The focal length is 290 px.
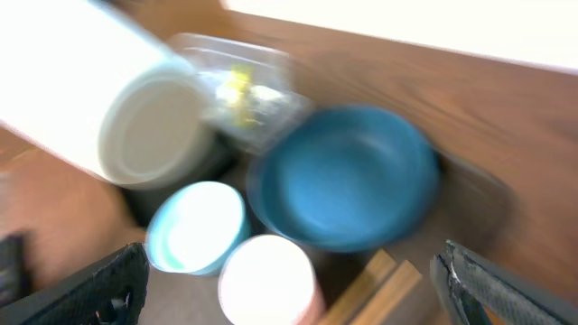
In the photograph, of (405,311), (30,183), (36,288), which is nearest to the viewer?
(405,311)

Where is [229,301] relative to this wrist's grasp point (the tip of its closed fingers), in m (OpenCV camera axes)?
(-0.046, 0.081, 0.146)

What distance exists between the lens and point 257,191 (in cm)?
35.3

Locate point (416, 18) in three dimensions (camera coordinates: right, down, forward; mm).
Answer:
(216, -237, 482)

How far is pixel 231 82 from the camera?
0.542 meters

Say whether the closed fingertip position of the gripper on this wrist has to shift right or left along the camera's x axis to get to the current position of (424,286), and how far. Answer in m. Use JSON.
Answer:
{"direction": "right", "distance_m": 0.129}

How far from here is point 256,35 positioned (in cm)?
75.1

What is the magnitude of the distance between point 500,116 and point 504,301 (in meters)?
0.381

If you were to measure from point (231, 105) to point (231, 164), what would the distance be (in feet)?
0.373

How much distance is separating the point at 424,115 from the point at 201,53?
0.477m

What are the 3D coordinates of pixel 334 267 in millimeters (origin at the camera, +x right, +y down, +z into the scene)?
(51, 113, 311)

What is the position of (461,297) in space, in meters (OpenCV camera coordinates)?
(0.047, 0.037, 0.078)

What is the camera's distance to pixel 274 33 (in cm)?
72.3

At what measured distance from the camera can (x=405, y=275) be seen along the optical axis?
282mm

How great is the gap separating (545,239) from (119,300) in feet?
1.113

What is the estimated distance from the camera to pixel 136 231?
0.449 m

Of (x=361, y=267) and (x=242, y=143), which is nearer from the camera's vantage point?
(x=361, y=267)

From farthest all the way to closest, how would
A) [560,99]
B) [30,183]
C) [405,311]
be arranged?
[30,183]
[560,99]
[405,311]

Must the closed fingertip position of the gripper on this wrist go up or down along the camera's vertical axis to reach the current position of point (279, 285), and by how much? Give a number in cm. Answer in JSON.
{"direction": "down", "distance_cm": 6.5}

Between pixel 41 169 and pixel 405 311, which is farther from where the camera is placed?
pixel 41 169

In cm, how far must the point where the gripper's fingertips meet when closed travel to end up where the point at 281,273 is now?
15.6

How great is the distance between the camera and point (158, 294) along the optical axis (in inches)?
14.27

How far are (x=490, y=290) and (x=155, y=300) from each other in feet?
1.265

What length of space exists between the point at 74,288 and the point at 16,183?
846mm

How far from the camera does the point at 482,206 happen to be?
29.9 cm

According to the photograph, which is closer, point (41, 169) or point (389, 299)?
point (389, 299)

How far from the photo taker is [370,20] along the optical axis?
0.555 meters
